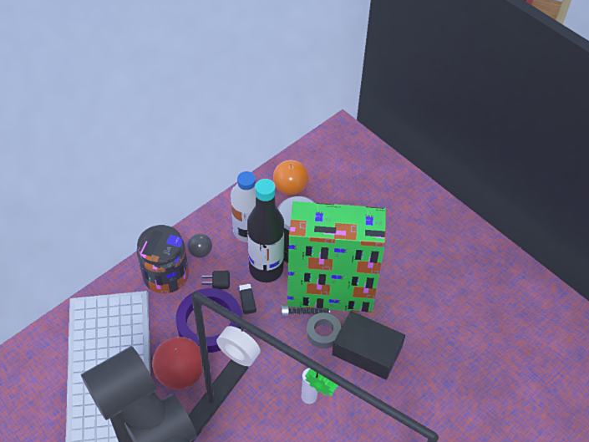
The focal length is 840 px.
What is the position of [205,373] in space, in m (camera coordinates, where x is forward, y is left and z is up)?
(1.221, 0.129, -0.222)

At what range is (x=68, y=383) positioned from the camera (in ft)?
4.323

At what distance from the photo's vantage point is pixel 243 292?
142.2 centimetres

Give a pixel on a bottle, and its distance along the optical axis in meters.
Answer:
(242, 204), 1.411 meters

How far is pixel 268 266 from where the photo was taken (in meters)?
1.409

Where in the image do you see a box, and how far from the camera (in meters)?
(368, 344), 1.333 meters

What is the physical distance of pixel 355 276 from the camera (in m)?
1.328

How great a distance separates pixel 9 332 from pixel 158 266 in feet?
3.835

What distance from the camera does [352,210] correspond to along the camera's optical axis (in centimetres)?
128.0

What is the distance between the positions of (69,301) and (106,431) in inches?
9.72

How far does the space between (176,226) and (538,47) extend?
685 mm

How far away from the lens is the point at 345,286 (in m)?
1.355

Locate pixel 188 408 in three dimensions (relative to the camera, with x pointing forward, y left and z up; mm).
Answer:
(1312, 166, -294)

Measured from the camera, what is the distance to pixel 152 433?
877 mm

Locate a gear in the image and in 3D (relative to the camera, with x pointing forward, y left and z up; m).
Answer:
[320,383], at (1.022, -0.032, -0.197)

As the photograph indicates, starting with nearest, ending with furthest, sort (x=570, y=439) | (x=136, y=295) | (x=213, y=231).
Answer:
1. (x=570, y=439)
2. (x=136, y=295)
3. (x=213, y=231)

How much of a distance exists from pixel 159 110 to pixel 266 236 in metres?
1.621

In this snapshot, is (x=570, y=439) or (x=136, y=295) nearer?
(x=570, y=439)

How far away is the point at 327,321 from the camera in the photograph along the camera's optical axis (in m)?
1.390

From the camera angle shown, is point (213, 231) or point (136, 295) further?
point (213, 231)
